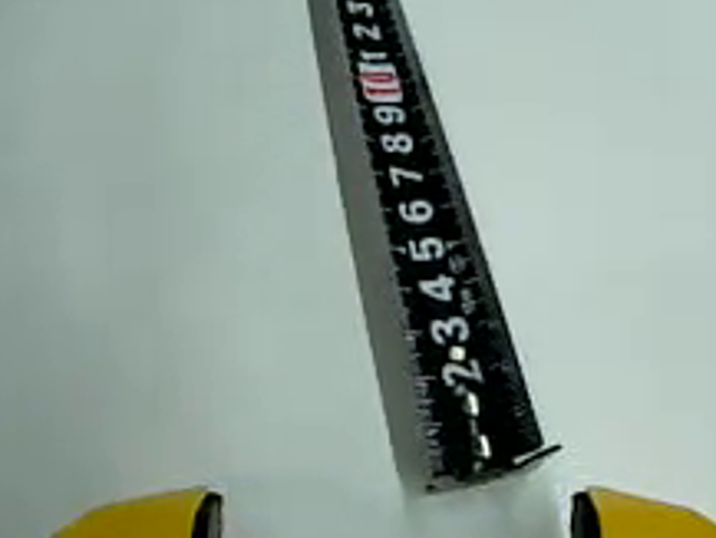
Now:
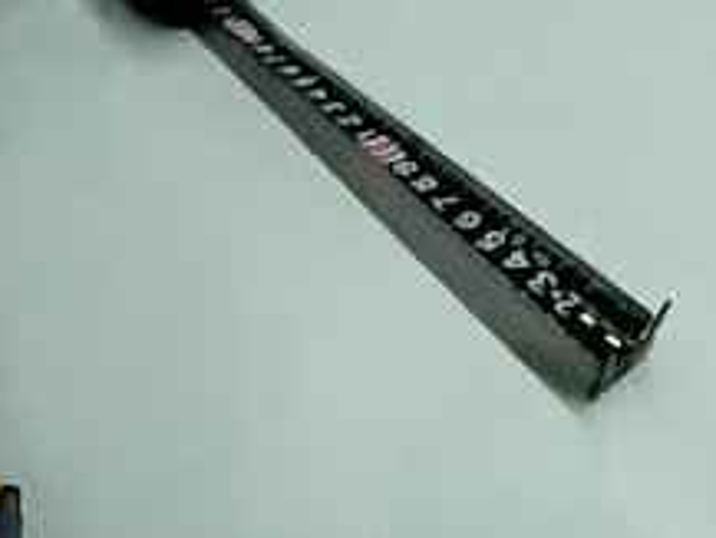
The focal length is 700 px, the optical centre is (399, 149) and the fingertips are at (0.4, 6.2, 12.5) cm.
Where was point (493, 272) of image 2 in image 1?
[396, 293]
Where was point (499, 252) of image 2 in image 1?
[426, 269]
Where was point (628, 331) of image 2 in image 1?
[506, 445]
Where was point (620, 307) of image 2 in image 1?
[514, 410]
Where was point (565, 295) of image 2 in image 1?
[466, 360]
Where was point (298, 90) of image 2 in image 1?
out of view
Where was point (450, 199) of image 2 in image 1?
[413, 176]
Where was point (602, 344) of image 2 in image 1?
[465, 445]
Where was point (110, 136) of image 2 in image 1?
out of view
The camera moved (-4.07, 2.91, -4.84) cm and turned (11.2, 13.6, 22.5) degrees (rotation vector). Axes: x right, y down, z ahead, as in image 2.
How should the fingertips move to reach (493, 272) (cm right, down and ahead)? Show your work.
Same point in image 1: (396, 293)
Lens distortion: small
With the camera's turn undone = (396, 293) rotated by (-11.2, -13.6, -22.5) degrees = (314, 468)
Disparity in y = 468 - 272 = 196 px
Pixels from centre = 468 - 149 = 319 px
Depth = (focal length * move down - pixels from centre * move ahead) / disparity = (700 * 2.91 - 319 * (-4.84)) / 196 = (2037 - (-1543.96)) / 196 = 3580.96 / 196 = 18.3 cm
Right of the camera = (x - centre x) * depth / focal length = (493 - 399) * 18.3 / 700 = 2.5 cm
Down from the camera = (y - centre y) * depth / focal length = (272 - 149) * 18.3 / 700 = 3.2 cm
Offset = (right, down, depth) - fingertips = (2.5, 3.2, 18.3) - (0.4, 6.2, 12.5) = (2.1, -3.0, 5.8) cm
Is that point where the fingertips would close? no
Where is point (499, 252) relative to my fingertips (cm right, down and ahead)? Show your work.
Same point in image 1: (426, 269)
Lens distortion: small
With the camera's turn undone = (426, 269) rotated by (-11.2, -13.6, -22.5) degrees = (334, 428)
Disparity in y = 428 - 252 = 176 px
Pixels from centre = 428 - 149 = 279 px
Depth = (focal length * move down - pixels from centre * move ahead) / disparity = (700 * 2.91 - 279 * (-4.84)) / 176 = (2037 - (-1350.36)) / 176 = 3387.36 / 176 = 19.2 cm
Right of the camera = (x - centre x) * depth / focal length = (499 - 399) * 19.2 / 700 = 2.7 cm
Down from the camera = (y - centre y) * depth / focal length = (252 - 149) * 19.2 / 700 = 2.8 cm
Offset = (right, down, depth) - fingertips = (2.7, 2.8, 19.2) - (0.4, 6.2, 12.5) = (2.3, -3.4, 6.7) cm
Is that point where the fingertips would close? no
